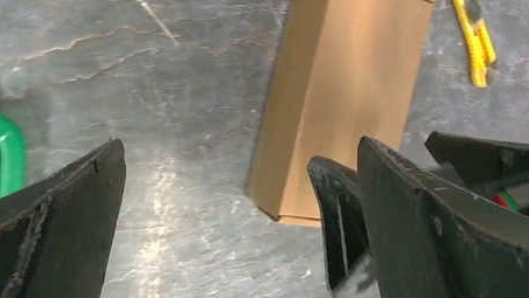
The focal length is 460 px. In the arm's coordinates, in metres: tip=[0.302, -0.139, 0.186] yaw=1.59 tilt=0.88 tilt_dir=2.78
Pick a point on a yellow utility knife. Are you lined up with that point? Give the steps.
Yellow utility knife: pixel (481, 53)
Going straight down, the gripper lands at: (134, 107)
Error right in the image ~ 0.320 m
Error up in the image ~ 0.038 m
Image right, in the arm's axes = (cos(yaw), sin(yaw)) = (cos(1.59), sin(1.59)) = (-0.019, 1.000)
Image up, in the arm's axes = (-sin(yaw), cos(yaw)) = (-1.000, -0.019)
Move = error right * image right + error up * image up = 0.320 * (-0.019, 1.000) + 0.038 * (-1.000, -0.019) = (-0.044, 0.319) m
Target = tip + move = (0.302, -0.139) + (-0.044, 0.319) = (0.258, 0.180) m
Distance to move = sqrt((-0.044)**2 + 0.319**2) = 0.322 m
Lined up (within 0.02 m)? 0.322 >= 0.02, so no
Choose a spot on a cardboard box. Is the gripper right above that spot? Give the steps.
Cardboard box: pixel (357, 22)
Going straight down, the gripper lands at: (134, 107)
Error right in the image ~ 0.141 m
Error up in the image ~ 0.056 m
Image right, in the arm's axes = (cos(yaw), sin(yaw)) = (cos(1.59), sin(1.59)) = (-0.019, 1.000)
Image up, in the arm's axes = (-sin(yaw), cos(yaw)) = (-1.000, -0.019)
Move = error right * image right + error up * image up = 0.141 * (-0.019, 1.000) + 0.056 * (-1.000, -0.019) = (-0.059, 0.140) m
Target = tip + move = (0.302, -0.139) + (-0.059, 0.140) = (0.243, 0.001) m
Distance to move = sqrt((-0.059)**2 + 0.140**2) = 0.152 m
Lined up (within 0.02 m)? 0.152 >= 0.02, so no
